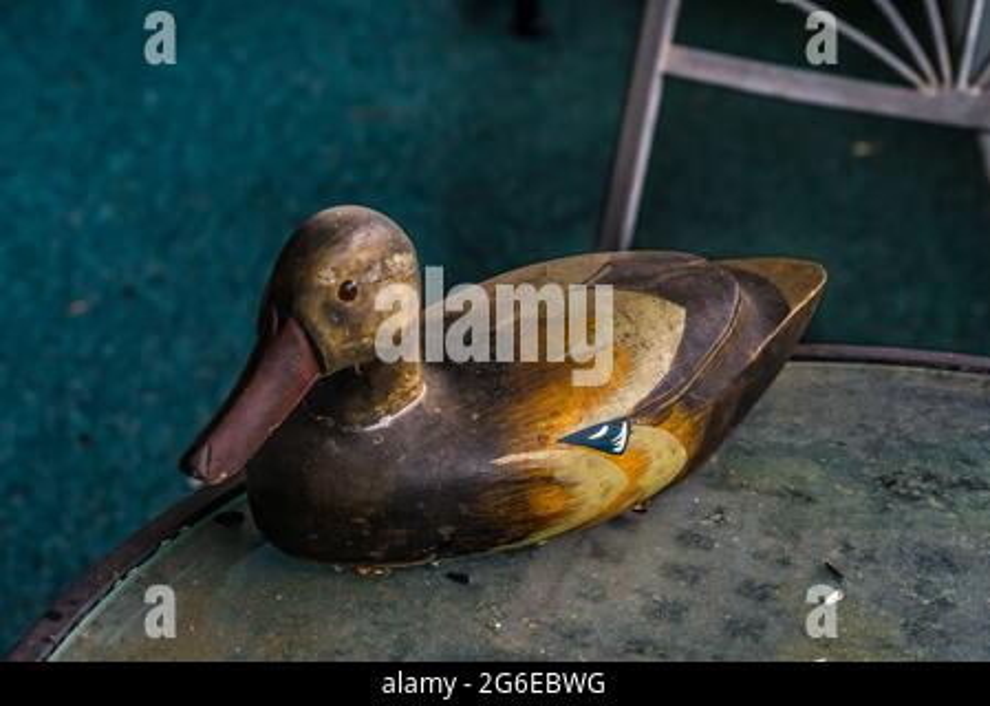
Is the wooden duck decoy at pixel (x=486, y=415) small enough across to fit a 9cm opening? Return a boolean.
false

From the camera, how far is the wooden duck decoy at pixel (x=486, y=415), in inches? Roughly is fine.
50in

